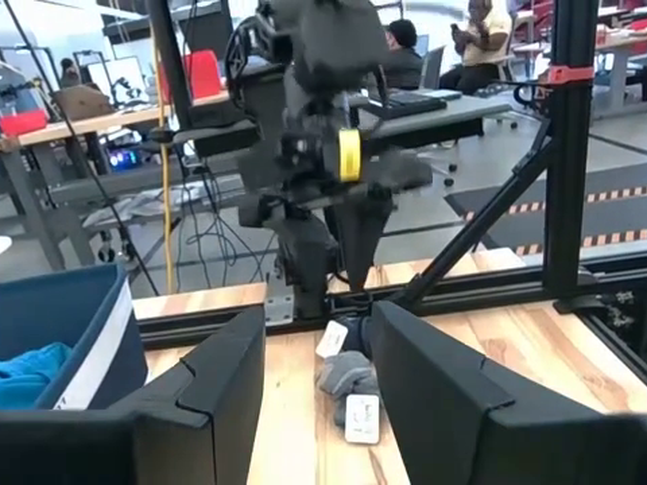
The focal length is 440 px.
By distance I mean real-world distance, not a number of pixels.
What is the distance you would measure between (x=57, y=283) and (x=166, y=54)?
2.442 ft

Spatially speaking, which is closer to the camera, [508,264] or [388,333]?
[388,333]

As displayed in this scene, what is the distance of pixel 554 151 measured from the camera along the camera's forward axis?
584 millimetres

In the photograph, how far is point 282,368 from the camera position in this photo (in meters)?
0.603

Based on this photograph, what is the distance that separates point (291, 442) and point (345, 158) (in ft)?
1.078

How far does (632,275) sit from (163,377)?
0.753 m

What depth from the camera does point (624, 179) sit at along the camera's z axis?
2909mm

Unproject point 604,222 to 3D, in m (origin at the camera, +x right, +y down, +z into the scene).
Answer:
(1.470, -0.102, 2.418)

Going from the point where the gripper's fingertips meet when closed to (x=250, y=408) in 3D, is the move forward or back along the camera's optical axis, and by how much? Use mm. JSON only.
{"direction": "back", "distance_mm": 33}

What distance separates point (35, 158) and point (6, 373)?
2.568 meters

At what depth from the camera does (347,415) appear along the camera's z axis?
1.592 ft

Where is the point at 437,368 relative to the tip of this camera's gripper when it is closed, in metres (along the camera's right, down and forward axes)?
(0.018, 0.001, -0.037)

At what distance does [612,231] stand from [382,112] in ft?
5.765

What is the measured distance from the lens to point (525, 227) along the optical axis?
8.236 ft

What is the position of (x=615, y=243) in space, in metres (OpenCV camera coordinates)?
(1.393, 0.004, 2.209)

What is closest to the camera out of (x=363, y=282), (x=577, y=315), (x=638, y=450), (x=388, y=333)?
(x=638, y=450)

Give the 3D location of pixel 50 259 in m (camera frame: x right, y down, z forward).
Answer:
(-1.665, 0.103, 2.511)

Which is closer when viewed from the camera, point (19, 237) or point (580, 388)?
point (580, 388)

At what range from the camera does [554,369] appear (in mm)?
537

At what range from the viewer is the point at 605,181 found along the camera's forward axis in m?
2.940

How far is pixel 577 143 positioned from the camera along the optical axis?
0.574 m

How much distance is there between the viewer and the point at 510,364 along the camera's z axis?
0.555 meters

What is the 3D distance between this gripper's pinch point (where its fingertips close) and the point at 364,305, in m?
0.586

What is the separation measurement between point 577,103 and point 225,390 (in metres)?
0.619

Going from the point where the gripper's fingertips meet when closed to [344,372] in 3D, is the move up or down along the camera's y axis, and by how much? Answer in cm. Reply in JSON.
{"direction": "down", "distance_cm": 13.3}

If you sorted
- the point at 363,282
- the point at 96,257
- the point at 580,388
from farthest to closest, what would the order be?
the point at 96,257
the point at 580,388
the point at 363,282

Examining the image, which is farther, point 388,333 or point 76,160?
point 76,160
